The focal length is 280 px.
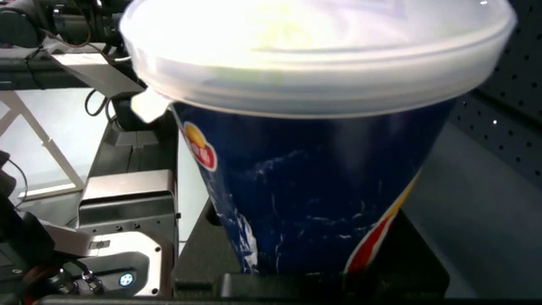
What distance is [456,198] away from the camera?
1.044 ft

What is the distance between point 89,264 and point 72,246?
0.108 feet

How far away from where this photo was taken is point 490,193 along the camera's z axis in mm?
317

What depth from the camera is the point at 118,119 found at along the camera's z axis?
56.3cm

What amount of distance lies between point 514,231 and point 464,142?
0.448 ft

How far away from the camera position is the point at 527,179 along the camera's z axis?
328 mm

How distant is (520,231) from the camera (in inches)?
11.15

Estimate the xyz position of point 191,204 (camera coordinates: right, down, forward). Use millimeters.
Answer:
(-136, 91, 486)

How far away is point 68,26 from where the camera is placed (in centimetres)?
42.7

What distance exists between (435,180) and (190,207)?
0.38 meters

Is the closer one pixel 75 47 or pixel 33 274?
pixel 33 274

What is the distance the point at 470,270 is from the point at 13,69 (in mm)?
678

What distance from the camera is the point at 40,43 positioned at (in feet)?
1.41

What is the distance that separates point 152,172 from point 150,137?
10.0cm

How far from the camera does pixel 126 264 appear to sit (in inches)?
15.12

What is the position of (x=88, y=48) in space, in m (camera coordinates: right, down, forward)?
(-0.299, -0.172, 0.455)

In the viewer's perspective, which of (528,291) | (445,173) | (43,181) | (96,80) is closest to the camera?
(528,291)

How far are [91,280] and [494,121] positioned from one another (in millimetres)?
568

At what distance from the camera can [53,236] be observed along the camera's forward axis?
1.185ft

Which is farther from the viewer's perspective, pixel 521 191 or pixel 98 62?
pixel 98 62

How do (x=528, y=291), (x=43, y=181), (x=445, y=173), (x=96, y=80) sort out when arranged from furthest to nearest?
(x=43, y=181) → (x=96, y=80) → (x=445, y=173) → (x=528, y=291)

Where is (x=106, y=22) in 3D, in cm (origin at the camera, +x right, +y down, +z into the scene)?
(-26.1, -20.8, 44.0)

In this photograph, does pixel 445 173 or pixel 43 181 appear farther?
pixel 43 181
